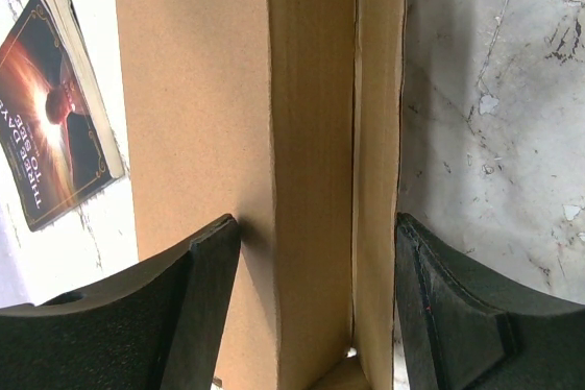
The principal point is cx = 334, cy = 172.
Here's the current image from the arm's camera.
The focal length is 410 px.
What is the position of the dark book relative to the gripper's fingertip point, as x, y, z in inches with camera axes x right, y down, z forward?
(-8.8, -2.2, 7.3)
